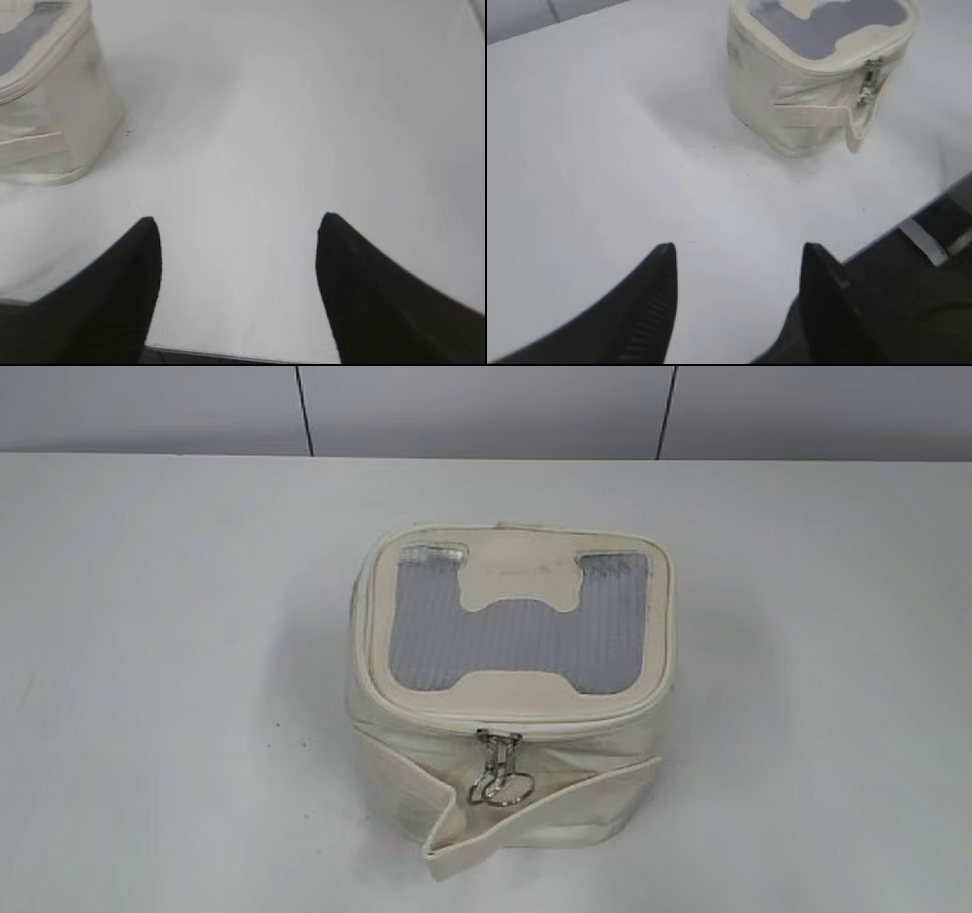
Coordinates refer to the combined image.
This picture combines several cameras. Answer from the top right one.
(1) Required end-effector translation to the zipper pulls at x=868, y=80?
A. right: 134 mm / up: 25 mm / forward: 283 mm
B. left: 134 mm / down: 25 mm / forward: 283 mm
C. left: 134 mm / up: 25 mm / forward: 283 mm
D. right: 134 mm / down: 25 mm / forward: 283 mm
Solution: A
